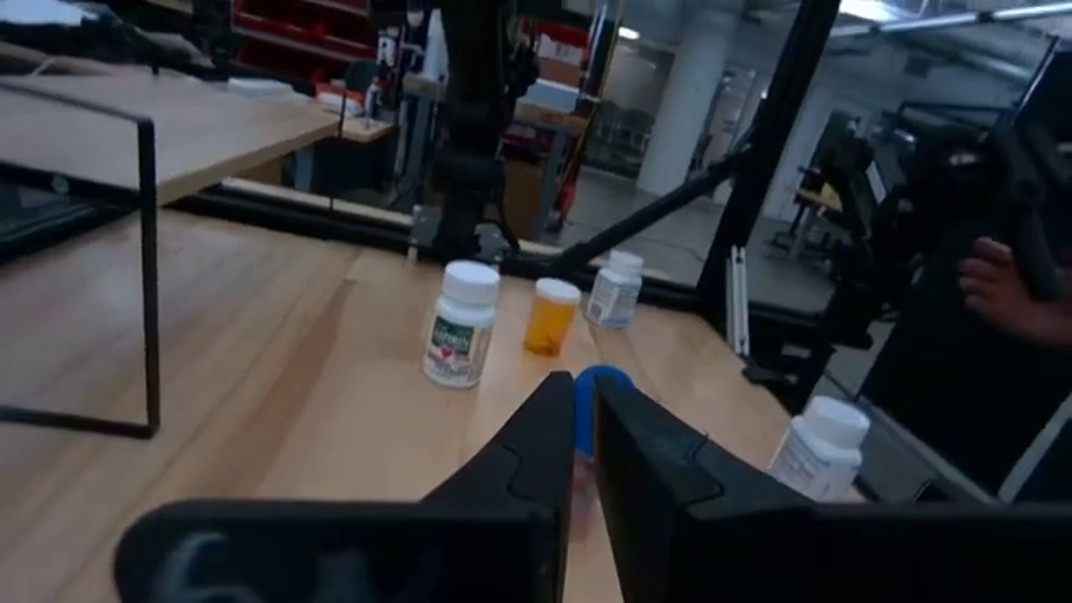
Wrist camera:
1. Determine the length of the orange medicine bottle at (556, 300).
Approximately 7.4 cm.
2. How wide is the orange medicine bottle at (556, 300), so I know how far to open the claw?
Approximately 4.0 cm.
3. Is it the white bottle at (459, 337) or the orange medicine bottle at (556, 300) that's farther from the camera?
The orange medicine bottle.
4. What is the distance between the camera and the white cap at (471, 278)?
Approximately 41.5 cm.
